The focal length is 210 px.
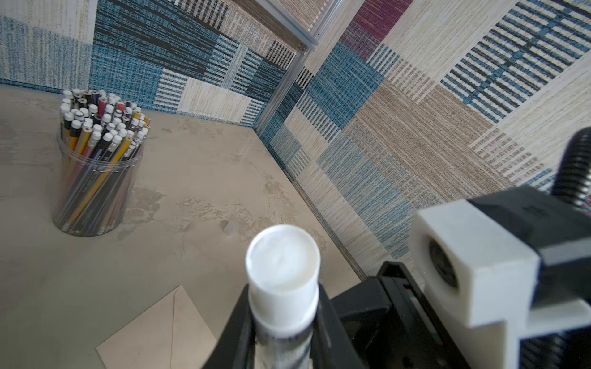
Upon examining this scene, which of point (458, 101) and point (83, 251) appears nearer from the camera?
point (83, 251)

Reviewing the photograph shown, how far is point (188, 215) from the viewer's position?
42.1 cm

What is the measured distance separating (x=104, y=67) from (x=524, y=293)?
0.692 meters

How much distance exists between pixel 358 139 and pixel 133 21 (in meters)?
0.647

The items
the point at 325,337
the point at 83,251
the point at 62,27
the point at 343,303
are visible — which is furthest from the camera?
the point at 62,27

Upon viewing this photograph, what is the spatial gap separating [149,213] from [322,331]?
0.410m

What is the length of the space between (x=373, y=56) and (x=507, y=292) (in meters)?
0.720

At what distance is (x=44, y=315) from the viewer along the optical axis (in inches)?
8.85

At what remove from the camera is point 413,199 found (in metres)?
0.617

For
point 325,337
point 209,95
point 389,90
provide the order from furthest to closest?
point 209,95
point 389,90
point 325,337

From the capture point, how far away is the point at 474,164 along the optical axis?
535 millimetres

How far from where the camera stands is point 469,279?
68mm

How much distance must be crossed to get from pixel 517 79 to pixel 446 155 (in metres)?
0.192

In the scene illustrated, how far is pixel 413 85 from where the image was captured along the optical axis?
590 mm

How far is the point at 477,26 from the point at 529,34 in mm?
95

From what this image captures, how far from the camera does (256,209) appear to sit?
1.846 ft

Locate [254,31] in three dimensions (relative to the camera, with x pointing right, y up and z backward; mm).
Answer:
(-127, 436, -613)

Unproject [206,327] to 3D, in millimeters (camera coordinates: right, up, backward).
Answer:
(-139, -207, -321)

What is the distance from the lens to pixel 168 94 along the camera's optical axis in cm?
57.9

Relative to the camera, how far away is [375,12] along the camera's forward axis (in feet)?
2.050

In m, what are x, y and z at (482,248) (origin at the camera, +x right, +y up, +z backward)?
(0.058, -0.019, -0.069)

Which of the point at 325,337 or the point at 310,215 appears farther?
the point at 310,215

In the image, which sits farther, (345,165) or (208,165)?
(345,165)
